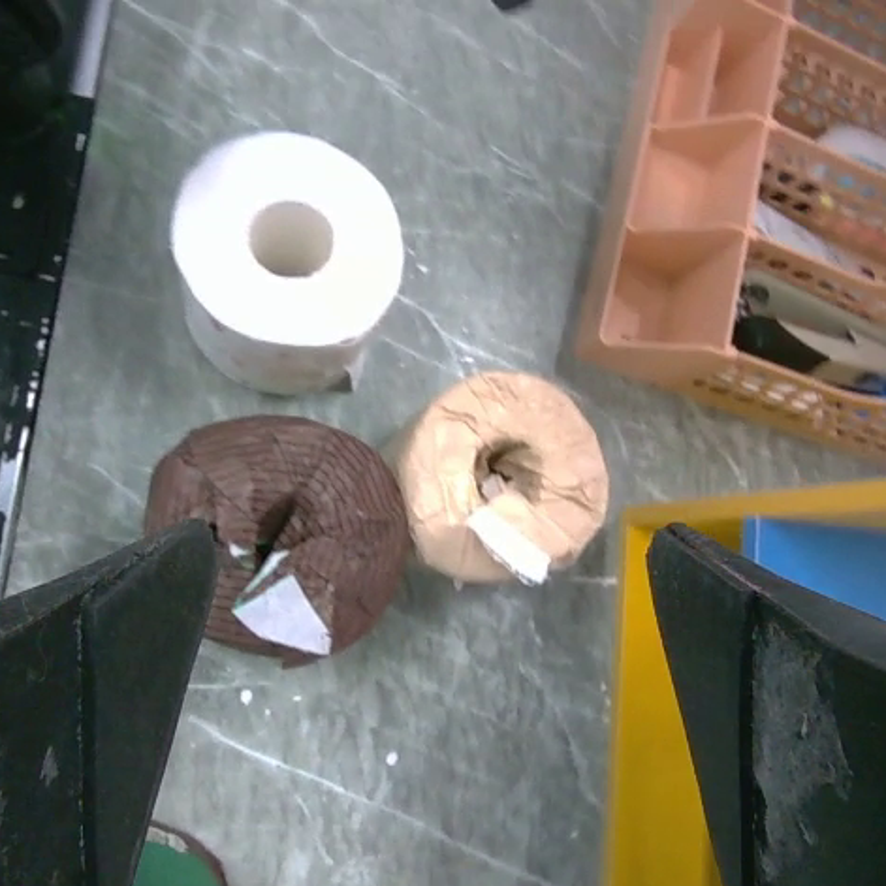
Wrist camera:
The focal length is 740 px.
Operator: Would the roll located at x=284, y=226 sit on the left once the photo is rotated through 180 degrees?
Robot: no
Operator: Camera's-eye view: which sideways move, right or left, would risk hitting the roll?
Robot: left
